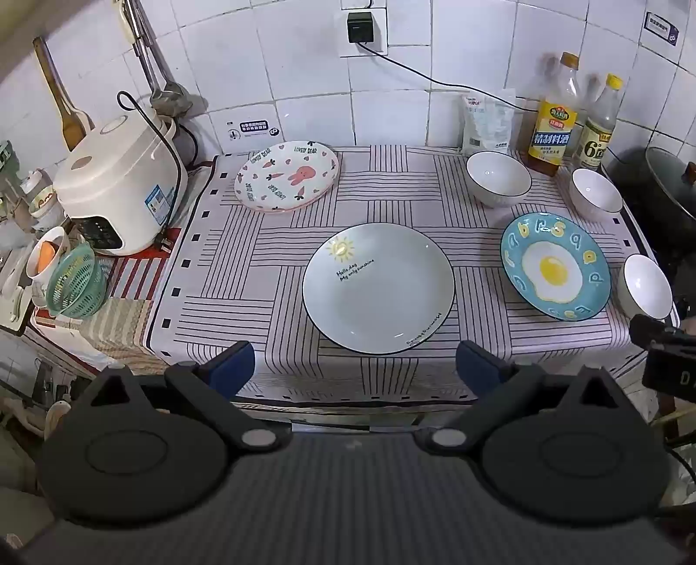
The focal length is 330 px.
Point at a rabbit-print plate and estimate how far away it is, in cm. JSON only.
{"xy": [286, 175], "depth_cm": 58.6}
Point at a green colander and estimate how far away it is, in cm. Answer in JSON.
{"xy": [77, 280], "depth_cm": 42.7}
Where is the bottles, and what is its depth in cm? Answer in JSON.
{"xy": [594, 137], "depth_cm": 45.1}
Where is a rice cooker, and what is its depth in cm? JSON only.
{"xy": [117, 178], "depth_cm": 38.9}
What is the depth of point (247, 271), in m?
0.479
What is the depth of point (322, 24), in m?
0.421
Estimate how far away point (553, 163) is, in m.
0.521
